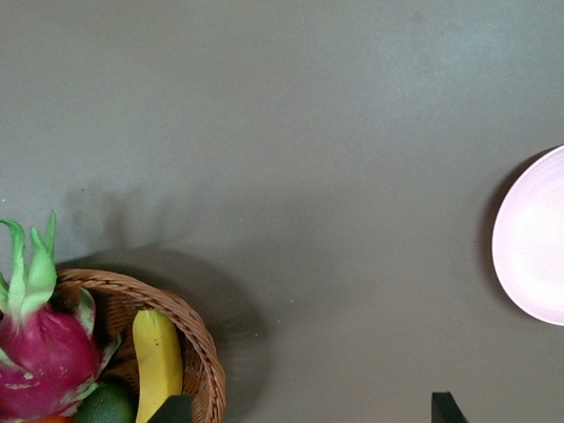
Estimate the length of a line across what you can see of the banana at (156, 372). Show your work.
Real span ≈ 4.2 cm
Edge pixels: (139, 372), (182, 372)
Apparent span = 182 - 139 = 43 px
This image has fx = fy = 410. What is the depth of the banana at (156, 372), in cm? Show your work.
Depth = focal length · real span / apparent span = 410 · 4.2 / 43 = 40.0 cm
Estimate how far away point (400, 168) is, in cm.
41.4
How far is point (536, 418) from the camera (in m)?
0.50
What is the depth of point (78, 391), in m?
0.37
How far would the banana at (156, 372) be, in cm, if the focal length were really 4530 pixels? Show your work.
Depth = focal length · real span / apparent span = 4530 · 4.2 / 43 = 442.5 cm
